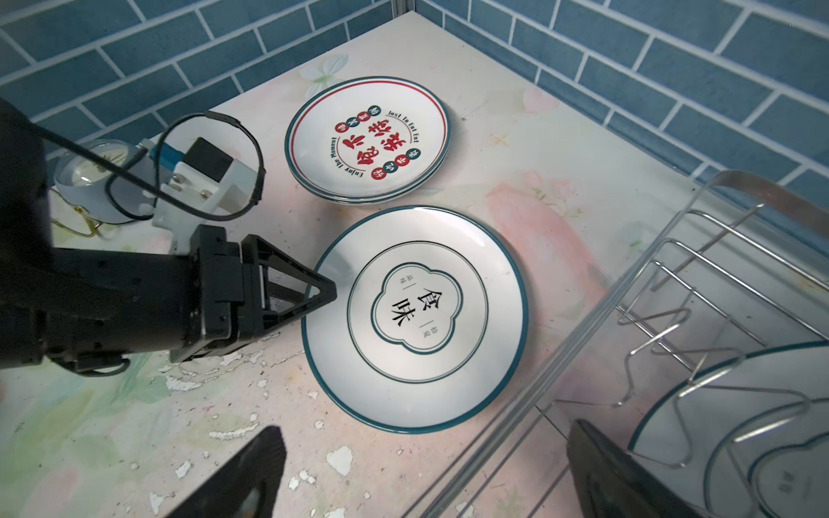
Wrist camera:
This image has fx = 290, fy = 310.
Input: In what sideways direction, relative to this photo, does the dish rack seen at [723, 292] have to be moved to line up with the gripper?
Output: left
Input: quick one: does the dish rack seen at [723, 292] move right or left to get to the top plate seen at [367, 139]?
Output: left
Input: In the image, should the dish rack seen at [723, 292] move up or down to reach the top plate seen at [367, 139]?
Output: up
